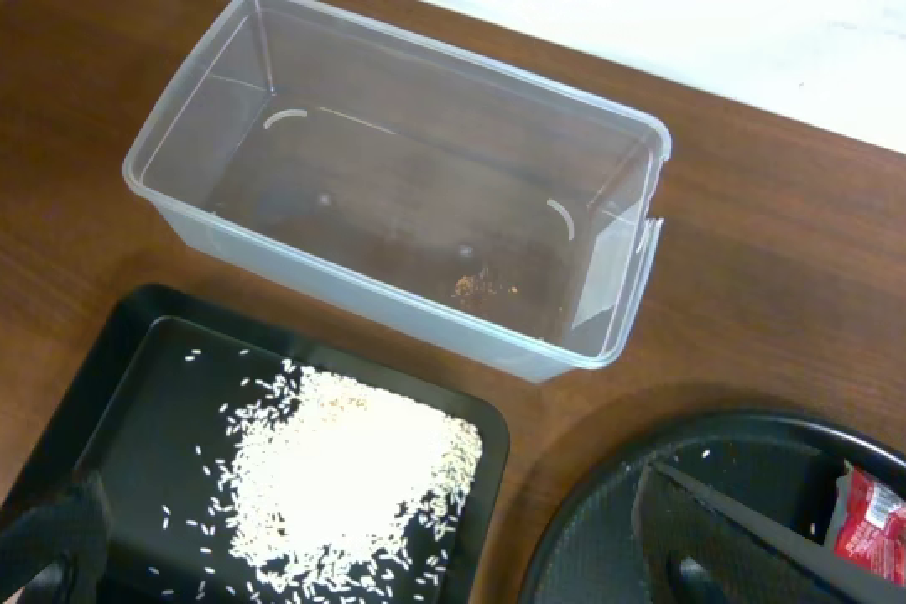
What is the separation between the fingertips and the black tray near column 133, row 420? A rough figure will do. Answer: 0.32 metres
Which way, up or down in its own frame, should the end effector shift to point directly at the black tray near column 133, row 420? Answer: down
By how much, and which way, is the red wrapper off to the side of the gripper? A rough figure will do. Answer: right 0.32 metres
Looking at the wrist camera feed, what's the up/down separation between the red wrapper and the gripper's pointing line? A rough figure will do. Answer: down 0.20 metres
